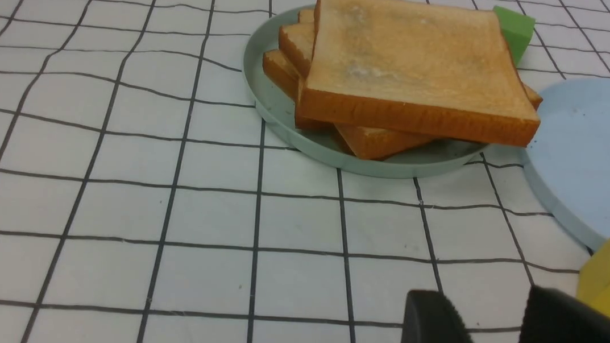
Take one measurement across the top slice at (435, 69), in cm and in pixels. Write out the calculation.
Real size ~ 12.6 cm
Edge pixels: (314, 53), (521, 82)
Size in the image = sqrt((521 - 314)**2 + (82 - 53)**2) = 209 px
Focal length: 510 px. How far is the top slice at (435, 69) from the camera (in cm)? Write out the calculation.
Distance from the camera = focal length * real size / size in the image = 510 * 12.6 / 209 = 30.7 cm
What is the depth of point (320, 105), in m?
0.28
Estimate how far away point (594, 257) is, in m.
0.27
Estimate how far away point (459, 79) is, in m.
0.30
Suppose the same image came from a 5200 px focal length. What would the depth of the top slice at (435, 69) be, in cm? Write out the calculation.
Distance from the camera = focal length * real size / size in the image = 5200 * 12.6 / 209 = 313.5 cm
